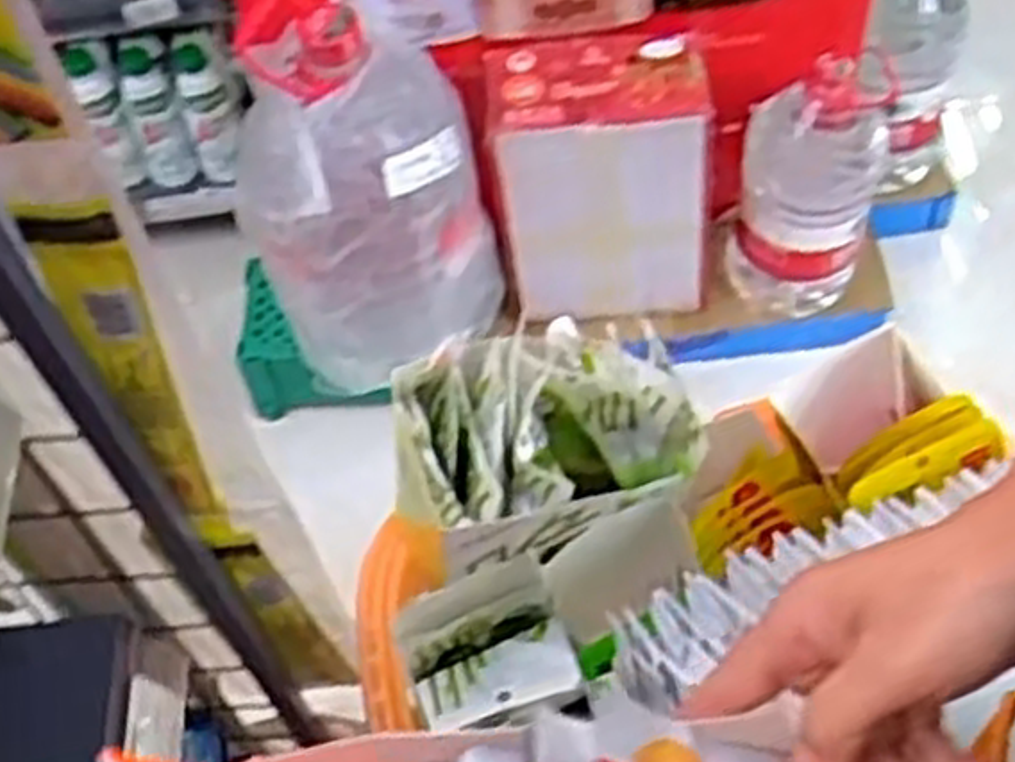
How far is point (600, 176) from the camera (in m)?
1.43
